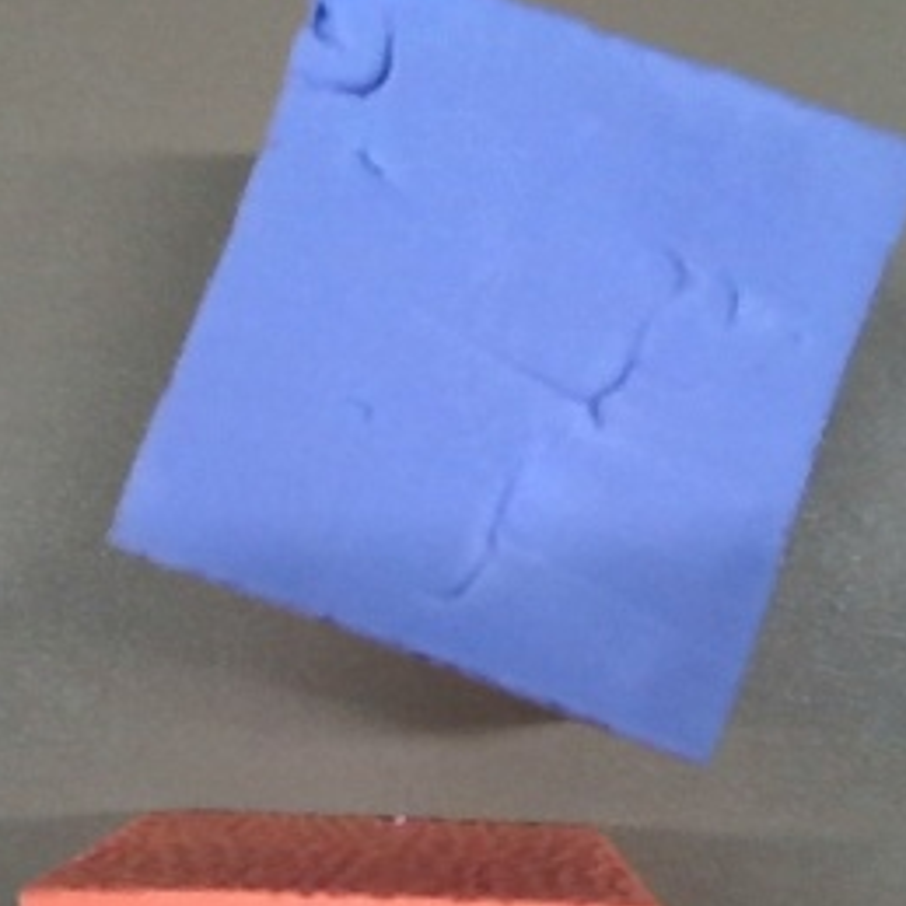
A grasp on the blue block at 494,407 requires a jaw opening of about 0.06 m.
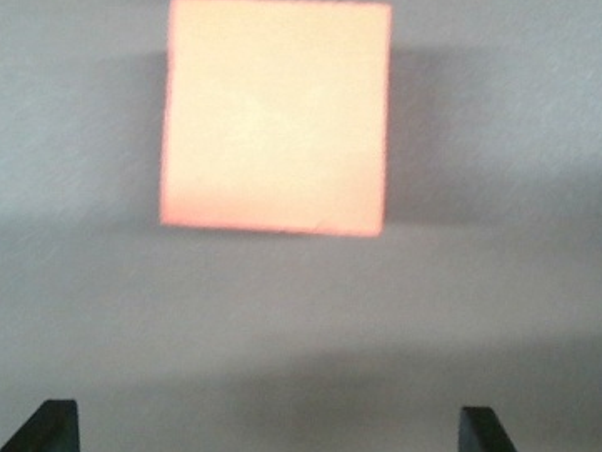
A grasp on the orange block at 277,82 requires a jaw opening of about 0.06 m.
